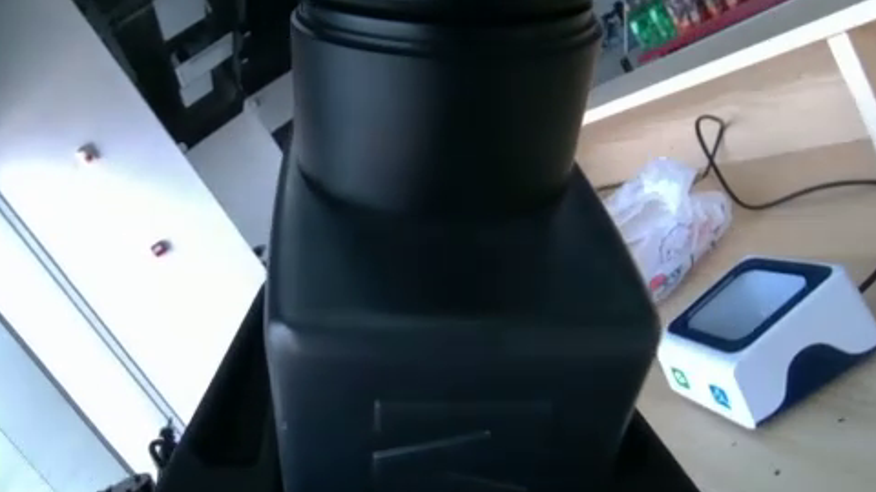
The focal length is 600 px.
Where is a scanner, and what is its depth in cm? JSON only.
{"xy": [771, 338], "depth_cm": 39.2}
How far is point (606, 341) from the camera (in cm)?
5.6
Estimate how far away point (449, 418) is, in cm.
6.1
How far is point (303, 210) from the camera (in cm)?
6.7
